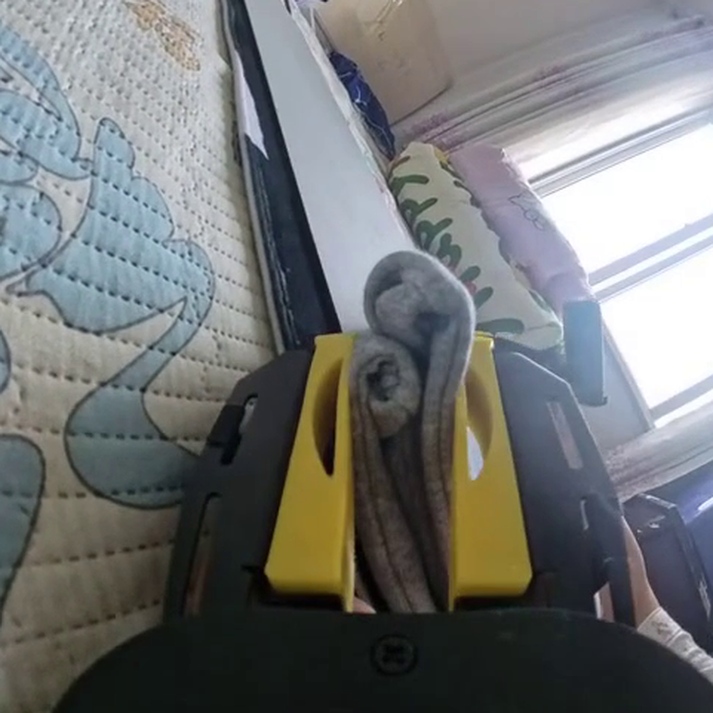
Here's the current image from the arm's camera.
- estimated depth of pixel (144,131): 20 cm
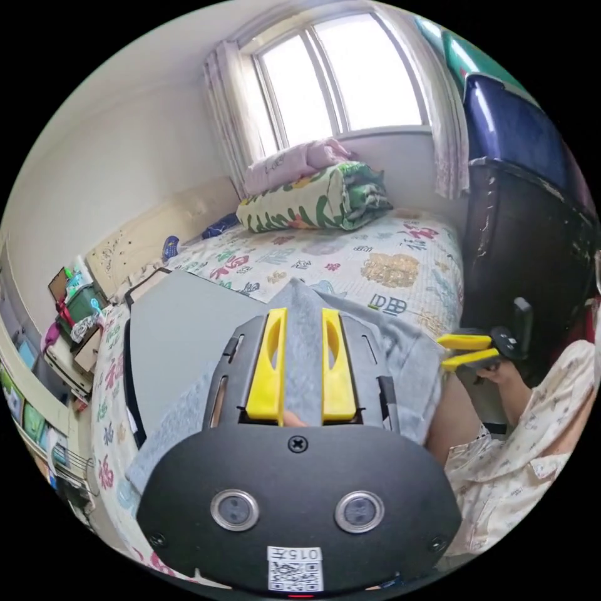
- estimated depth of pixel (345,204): 94 cm
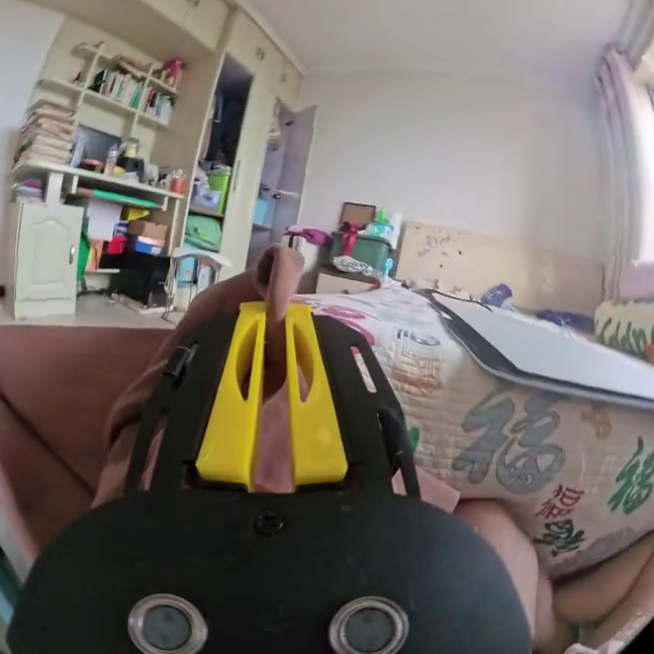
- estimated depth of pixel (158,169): 223 cm
